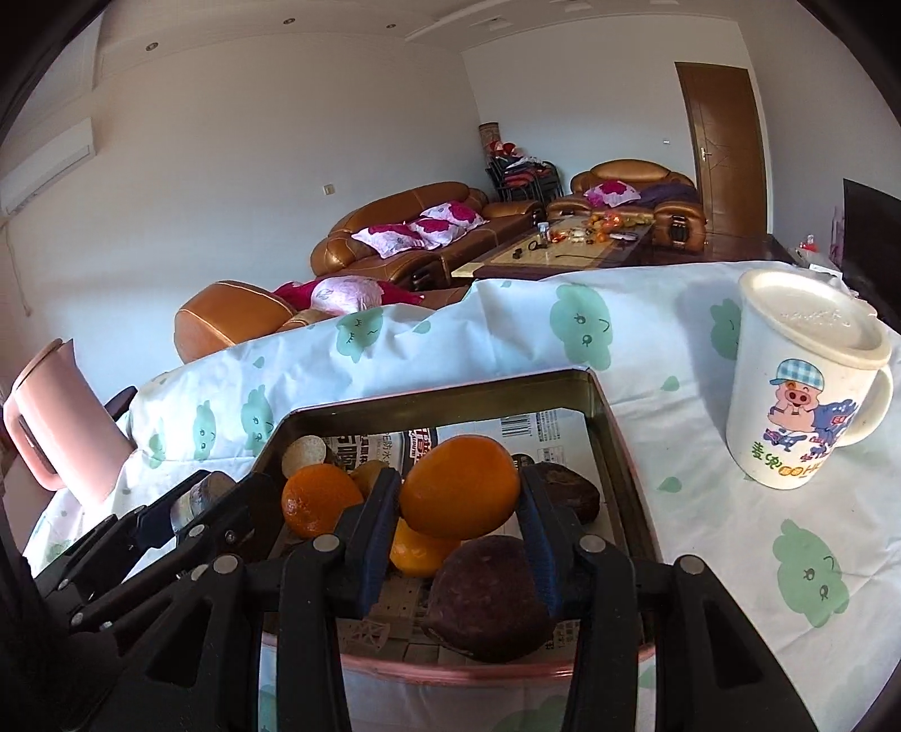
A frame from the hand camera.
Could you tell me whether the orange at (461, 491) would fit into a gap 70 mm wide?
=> Yes.
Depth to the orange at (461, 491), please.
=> I'd estimate 99 mm.
